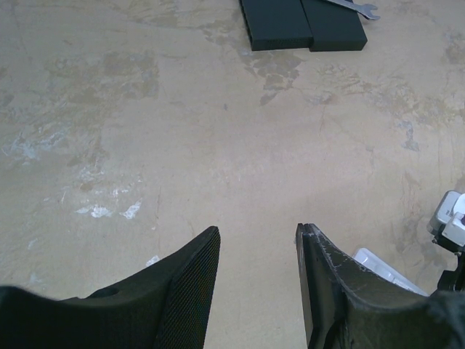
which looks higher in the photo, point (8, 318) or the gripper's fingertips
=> The gripper's fingertips
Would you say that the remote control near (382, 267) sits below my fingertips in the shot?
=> Yes
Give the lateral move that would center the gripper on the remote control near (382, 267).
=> 14.3 centimeters right
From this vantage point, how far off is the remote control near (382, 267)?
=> About 40.8 centimeters
